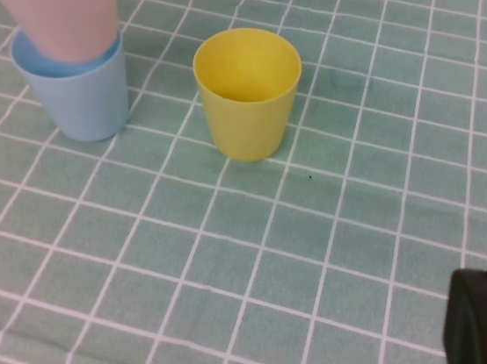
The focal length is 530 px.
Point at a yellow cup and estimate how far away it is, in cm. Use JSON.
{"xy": [248, 92], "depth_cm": 44.8}
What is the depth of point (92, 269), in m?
0.376
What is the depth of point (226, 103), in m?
0.364
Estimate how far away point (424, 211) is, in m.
0.419
